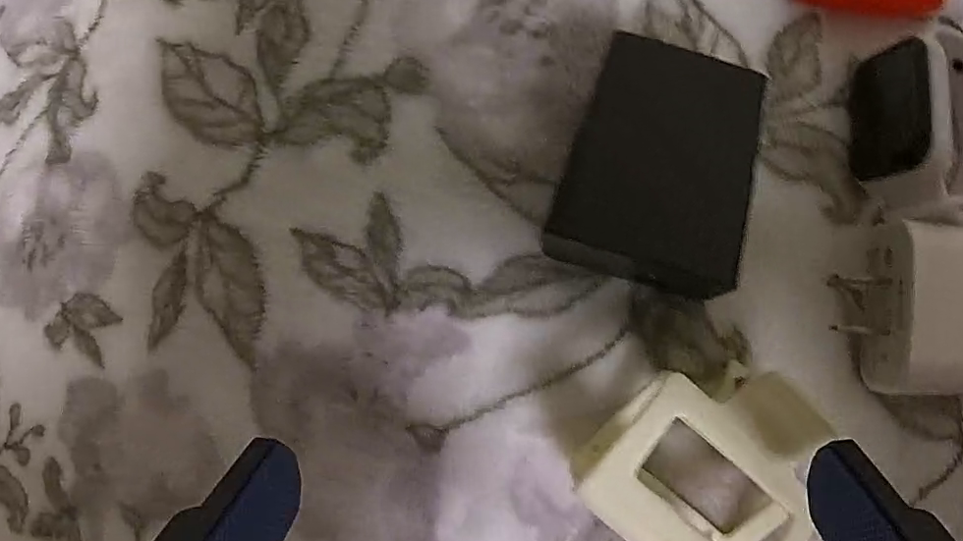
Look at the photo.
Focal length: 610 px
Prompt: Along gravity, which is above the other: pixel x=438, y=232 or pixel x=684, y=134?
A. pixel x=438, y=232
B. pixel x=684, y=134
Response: B

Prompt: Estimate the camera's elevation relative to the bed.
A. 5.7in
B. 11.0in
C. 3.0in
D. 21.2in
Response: A

